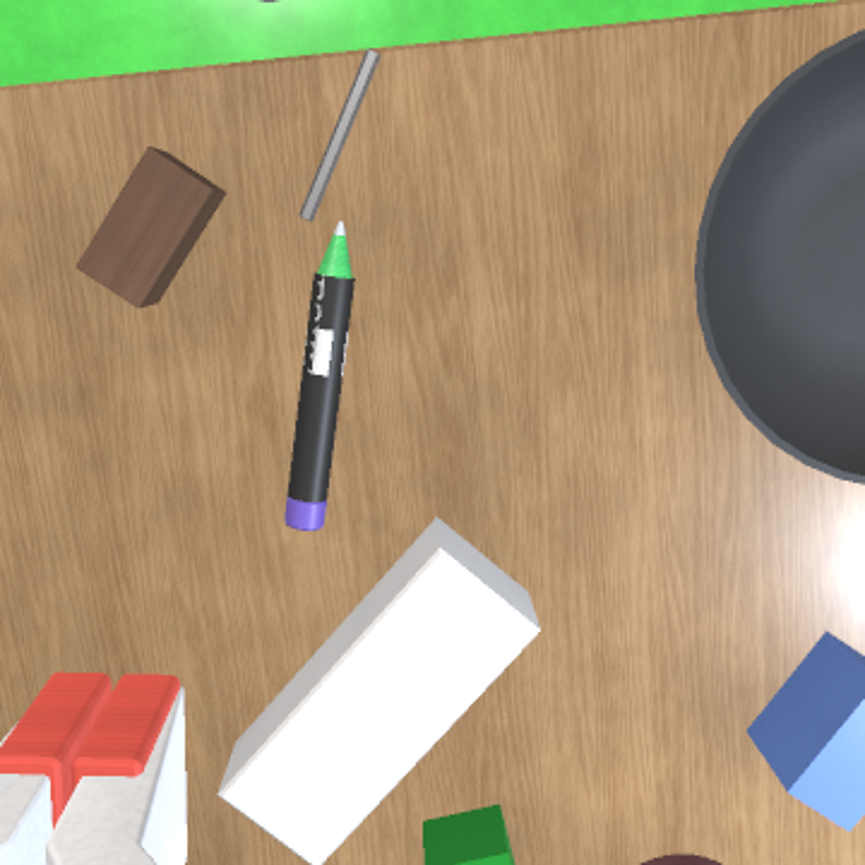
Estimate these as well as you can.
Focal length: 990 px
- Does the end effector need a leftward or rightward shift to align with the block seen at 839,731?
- Right
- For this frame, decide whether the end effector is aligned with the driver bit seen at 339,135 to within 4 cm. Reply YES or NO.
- NO
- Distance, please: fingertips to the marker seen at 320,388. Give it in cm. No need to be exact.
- 26 cm
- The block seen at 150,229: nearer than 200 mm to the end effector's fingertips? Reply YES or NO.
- NO
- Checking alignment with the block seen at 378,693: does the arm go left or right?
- Right
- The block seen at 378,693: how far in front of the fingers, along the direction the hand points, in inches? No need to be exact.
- 9 in
